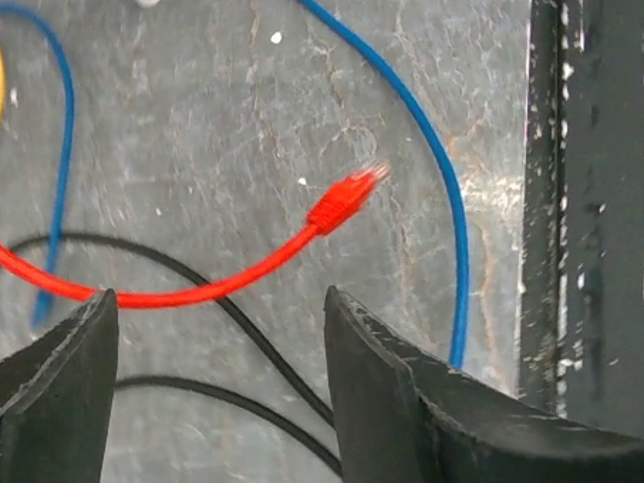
1. Depth estimate for the spot at x=2, y=449, please. Answer in mm. Leave out the unit.
64
2. Depth estimate for the spot at x=616, y=220, please. Answer in mm. Leave out the unit.
344
3. Depth estimate for the spot at x=370, y=321, please. Answer in mm. Leave out the unit.
124
